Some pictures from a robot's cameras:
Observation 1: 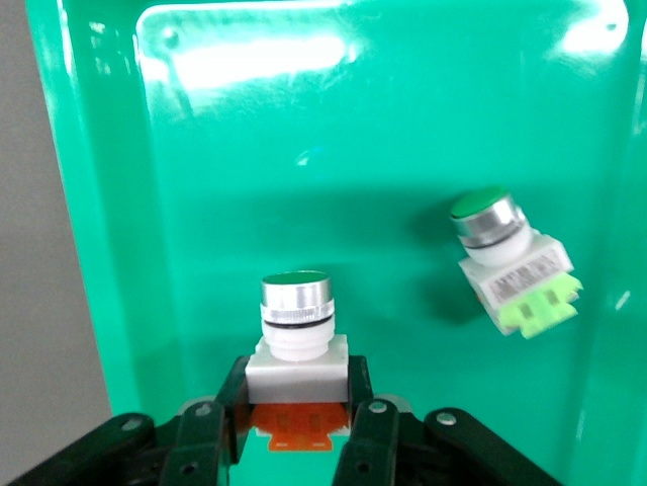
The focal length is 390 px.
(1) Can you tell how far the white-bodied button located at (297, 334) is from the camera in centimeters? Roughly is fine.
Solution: 14 cm
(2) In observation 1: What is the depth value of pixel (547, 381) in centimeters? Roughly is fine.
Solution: 21 cm
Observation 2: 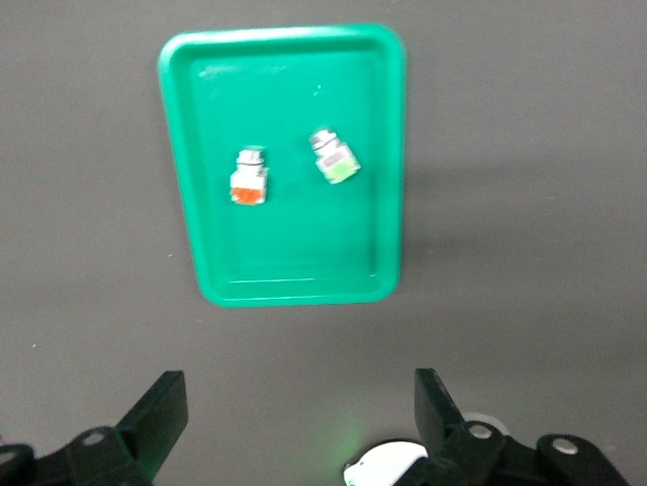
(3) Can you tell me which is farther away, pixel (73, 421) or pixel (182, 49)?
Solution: pixel (73, 421)
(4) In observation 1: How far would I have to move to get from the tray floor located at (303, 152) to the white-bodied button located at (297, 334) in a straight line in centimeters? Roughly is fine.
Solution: 8 cm
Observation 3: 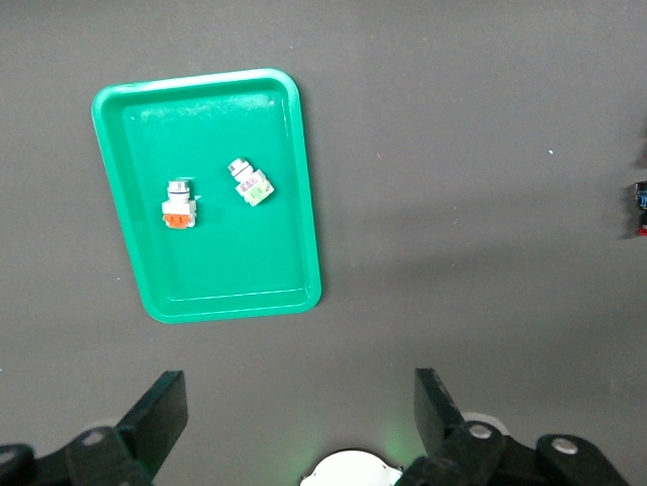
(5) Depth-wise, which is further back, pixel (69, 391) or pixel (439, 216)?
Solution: pixel (69, 391)
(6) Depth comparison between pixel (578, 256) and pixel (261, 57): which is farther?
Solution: pixel (578, 256)
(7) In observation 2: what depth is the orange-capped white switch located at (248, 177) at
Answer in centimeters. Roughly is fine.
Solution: 47 cm
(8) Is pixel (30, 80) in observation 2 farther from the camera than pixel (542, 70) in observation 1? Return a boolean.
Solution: true
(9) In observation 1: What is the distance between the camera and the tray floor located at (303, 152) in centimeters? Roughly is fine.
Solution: 18 cm
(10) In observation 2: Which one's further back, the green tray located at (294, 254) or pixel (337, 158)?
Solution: the green tray located at (294, 254)
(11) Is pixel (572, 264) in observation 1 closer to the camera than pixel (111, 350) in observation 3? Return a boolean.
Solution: true
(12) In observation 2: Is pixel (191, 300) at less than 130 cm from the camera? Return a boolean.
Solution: true
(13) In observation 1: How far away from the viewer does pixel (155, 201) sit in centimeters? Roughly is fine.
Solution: 18 cm
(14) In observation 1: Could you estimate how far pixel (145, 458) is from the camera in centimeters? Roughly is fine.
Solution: 10 cm
